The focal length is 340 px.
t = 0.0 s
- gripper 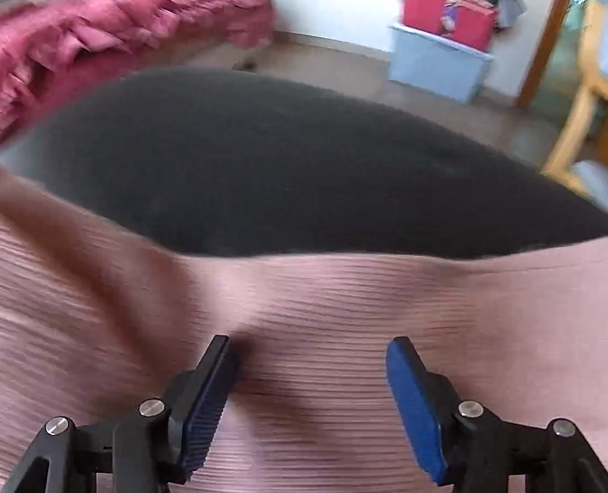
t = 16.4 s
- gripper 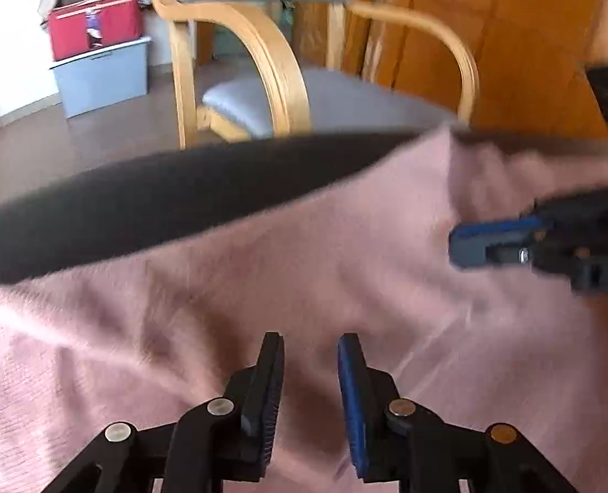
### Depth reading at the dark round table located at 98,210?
0.205 m

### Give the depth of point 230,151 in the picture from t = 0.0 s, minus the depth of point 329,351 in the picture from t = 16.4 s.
0.101 m

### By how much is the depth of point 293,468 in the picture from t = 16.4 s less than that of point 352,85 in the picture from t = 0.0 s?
1.654 m

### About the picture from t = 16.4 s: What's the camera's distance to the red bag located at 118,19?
1.249 m

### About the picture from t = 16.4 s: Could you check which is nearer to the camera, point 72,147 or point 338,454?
Point 338,454

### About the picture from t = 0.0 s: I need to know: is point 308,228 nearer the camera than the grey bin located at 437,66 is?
Yes

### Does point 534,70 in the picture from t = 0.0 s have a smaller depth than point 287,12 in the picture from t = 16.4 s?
Yes

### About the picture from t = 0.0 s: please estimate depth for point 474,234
0.208 m

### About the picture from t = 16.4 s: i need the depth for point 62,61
1.221 m

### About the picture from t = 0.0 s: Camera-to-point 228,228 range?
0.196 m

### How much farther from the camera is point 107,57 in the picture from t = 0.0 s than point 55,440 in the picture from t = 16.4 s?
0.531 m

